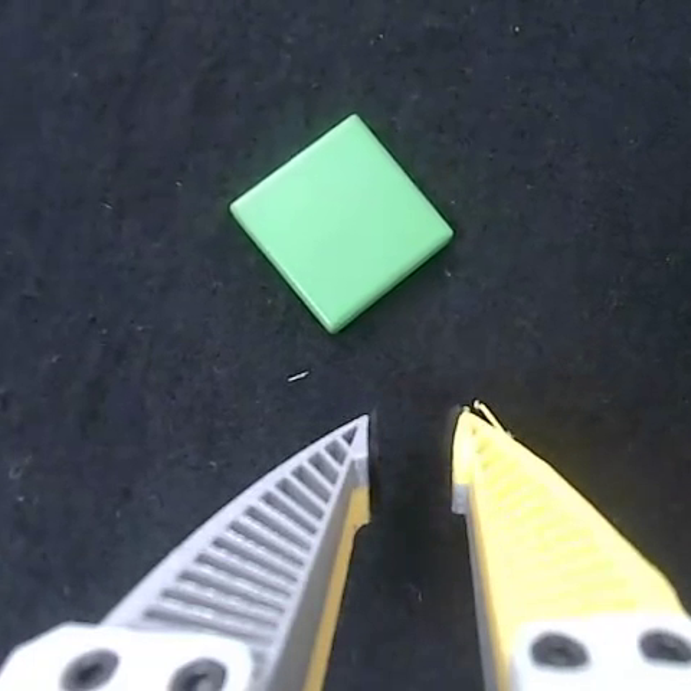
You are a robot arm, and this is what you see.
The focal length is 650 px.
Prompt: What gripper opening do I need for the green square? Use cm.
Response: 3.5 cm

